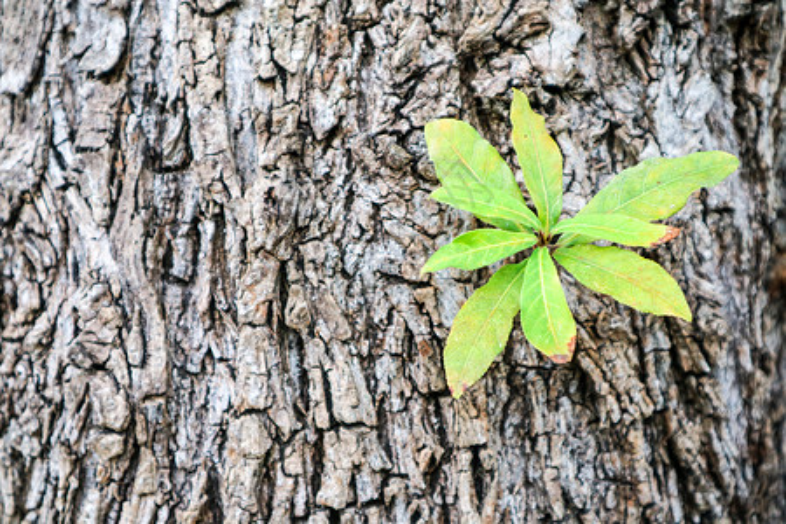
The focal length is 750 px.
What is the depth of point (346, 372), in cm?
38.4
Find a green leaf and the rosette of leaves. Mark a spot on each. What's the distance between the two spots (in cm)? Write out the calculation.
Green leaf: at (661, 186), depth ≈ 34.8 cm
Rosette of leaves: at (552, 236), depth ≈ 36.1 cm
Gap across the image ≈ 5.2 cm
Depth gap = 36.1 - 34.8 = 1.3 cm
Total distance = √(gap across the image² + depth gap²) = √(5.2² + 1.3²) = 5.4 cm
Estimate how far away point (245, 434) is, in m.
0.383
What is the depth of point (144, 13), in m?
0.395
